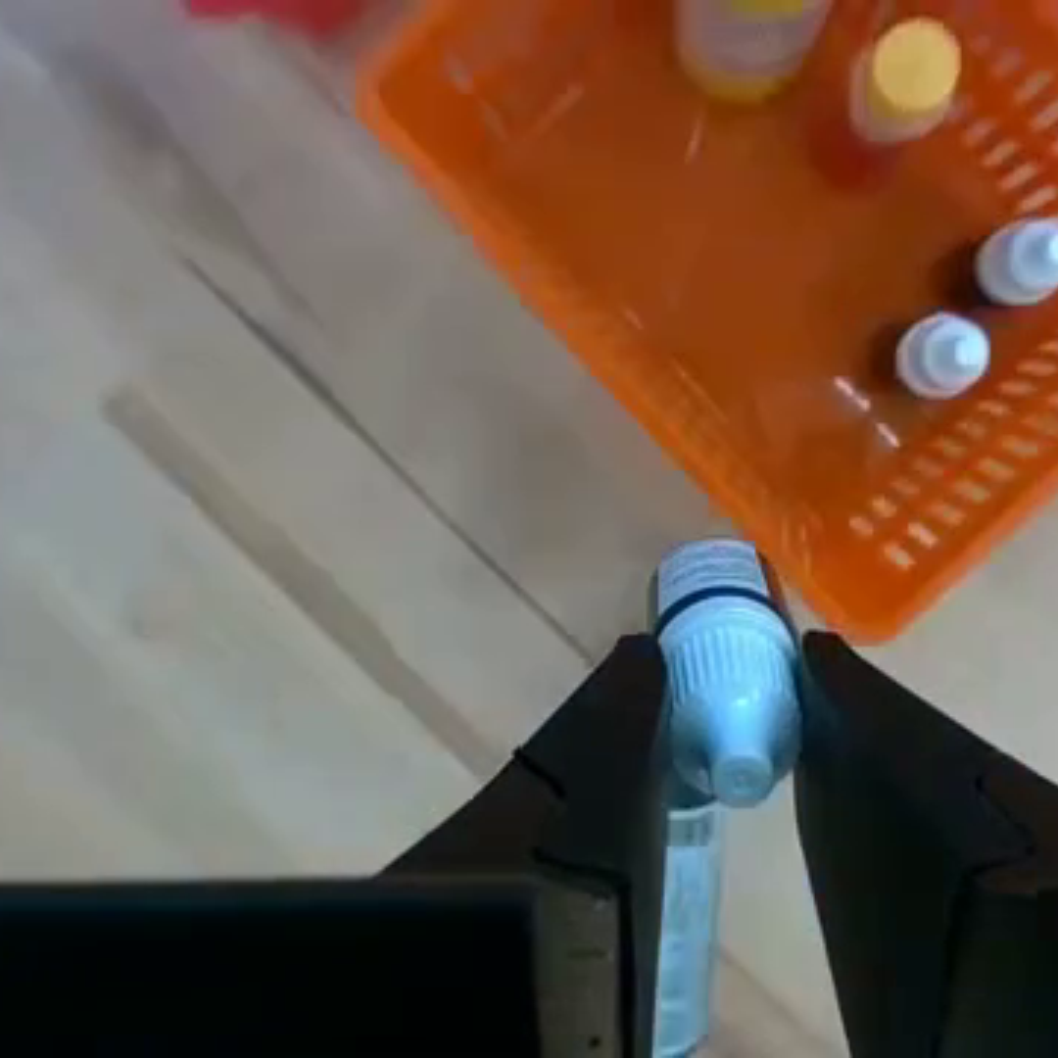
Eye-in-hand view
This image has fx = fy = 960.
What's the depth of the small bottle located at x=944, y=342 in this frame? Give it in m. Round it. 0.20 metres
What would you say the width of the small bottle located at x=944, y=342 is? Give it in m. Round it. 0.02 metres
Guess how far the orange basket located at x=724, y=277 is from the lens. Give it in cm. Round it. 24 centimetres
